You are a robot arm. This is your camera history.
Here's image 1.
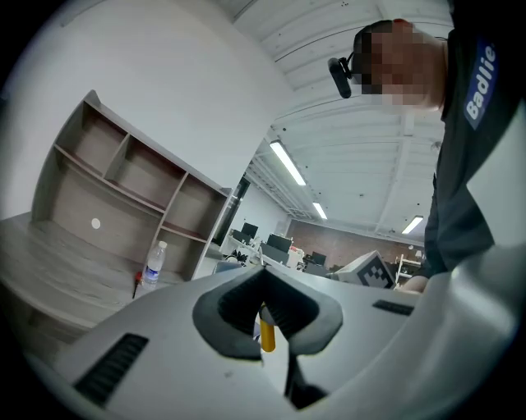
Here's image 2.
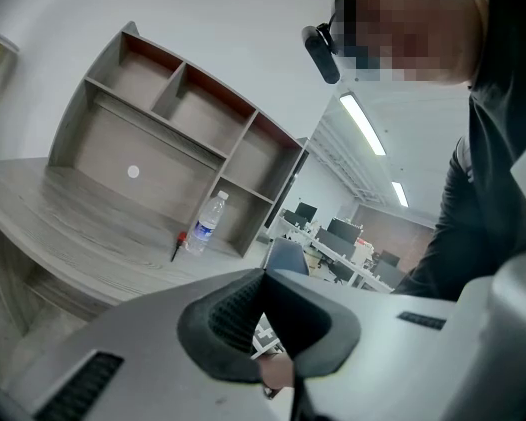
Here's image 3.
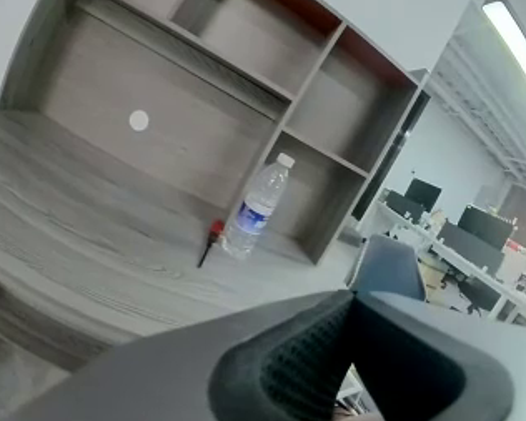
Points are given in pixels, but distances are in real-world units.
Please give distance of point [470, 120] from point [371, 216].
They're about 2.21m apart.
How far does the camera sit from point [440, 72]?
That's 2.49m.
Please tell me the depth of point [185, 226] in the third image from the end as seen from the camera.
I'd estimate 0.62m.
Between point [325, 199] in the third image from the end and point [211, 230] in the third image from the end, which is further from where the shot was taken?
My answer is point [325, 199] in the third image from the end.
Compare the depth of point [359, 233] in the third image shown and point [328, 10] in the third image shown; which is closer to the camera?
Point [328, 10] in the third image shown, I think.
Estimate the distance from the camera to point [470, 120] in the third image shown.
2.76m from the camera.
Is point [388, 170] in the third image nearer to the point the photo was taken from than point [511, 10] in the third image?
Nope.
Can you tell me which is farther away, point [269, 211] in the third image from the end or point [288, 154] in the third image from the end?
Point [269, 211] in the third image from the end, it's more distant.
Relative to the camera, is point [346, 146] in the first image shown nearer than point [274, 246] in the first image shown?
Yep.
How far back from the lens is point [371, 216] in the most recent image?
It's about 3.50m away.
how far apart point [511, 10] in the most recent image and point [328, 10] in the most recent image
Best guess: 1.62m.
